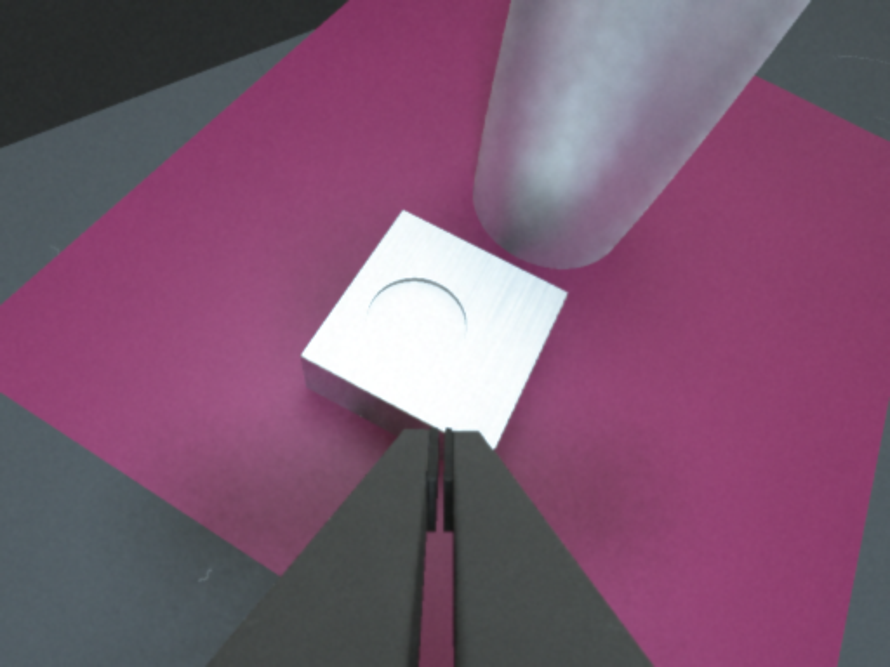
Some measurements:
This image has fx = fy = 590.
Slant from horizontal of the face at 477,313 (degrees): 0
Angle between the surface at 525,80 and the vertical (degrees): 2
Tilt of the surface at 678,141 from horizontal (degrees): 88
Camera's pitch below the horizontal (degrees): 63
